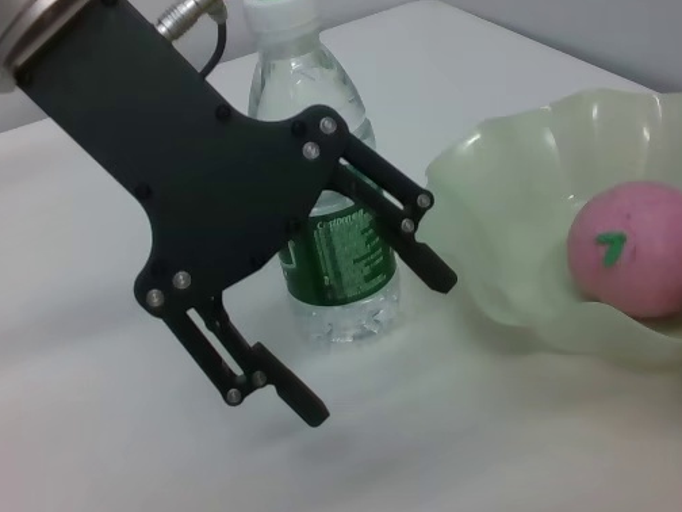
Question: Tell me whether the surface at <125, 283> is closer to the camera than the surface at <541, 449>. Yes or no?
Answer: No

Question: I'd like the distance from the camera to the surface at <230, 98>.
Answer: 74.1 centimeters

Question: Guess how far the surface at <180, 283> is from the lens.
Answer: 26.2 centimeters

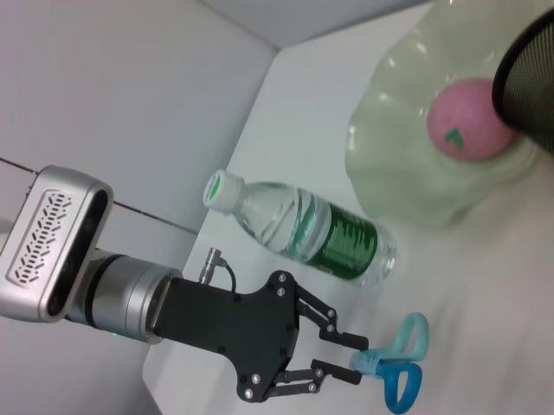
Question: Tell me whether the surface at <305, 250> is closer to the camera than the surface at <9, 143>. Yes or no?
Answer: Yes

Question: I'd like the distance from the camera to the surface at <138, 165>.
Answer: 85.4 centimeters

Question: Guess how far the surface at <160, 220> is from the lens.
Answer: 89.4 centimeters

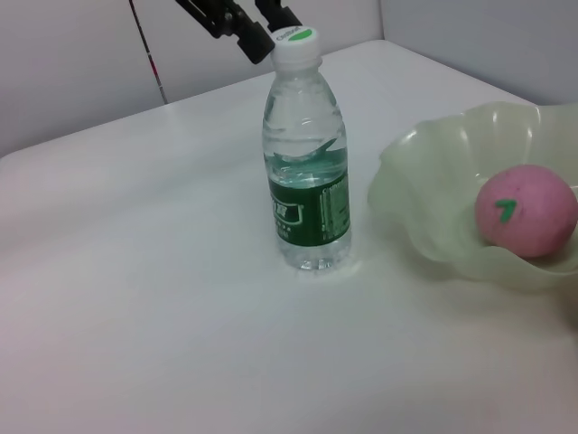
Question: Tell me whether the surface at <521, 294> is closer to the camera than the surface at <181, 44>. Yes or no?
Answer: Yes

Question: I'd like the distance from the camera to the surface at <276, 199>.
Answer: 40.3 centimeters

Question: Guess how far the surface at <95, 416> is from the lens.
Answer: 35.3 centimeters

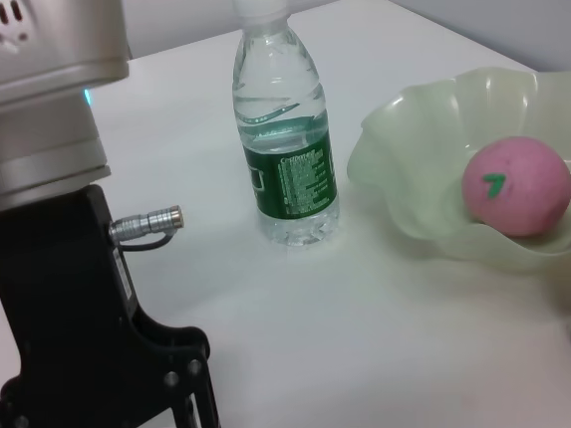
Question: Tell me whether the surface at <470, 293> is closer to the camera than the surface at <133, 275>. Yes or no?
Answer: Yes

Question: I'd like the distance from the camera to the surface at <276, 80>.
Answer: 36.5 centimeters

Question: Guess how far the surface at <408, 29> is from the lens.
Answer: 72.7 centimeters

